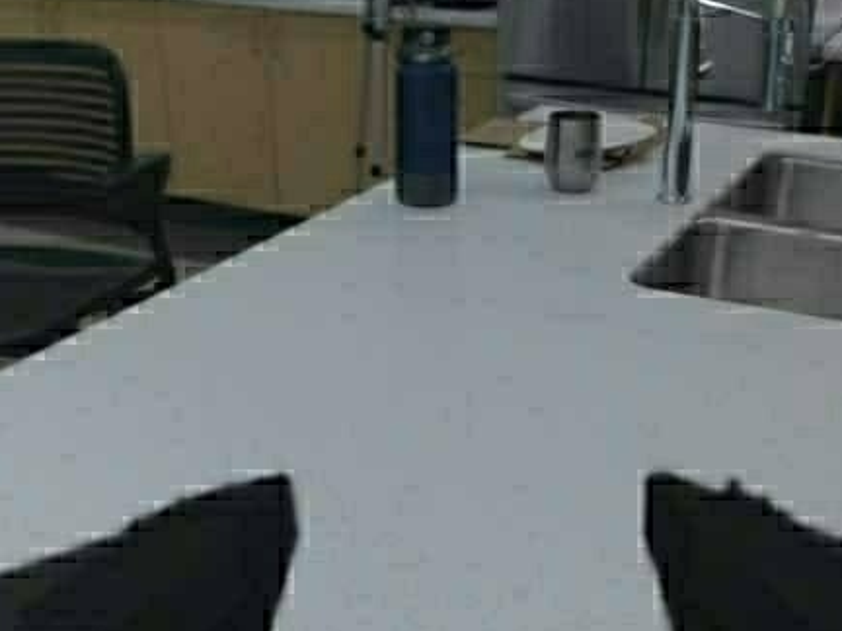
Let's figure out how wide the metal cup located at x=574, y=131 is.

7.3 cm

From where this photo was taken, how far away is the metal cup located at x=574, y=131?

172.5 cm

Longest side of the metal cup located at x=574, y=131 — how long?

10.9 cm

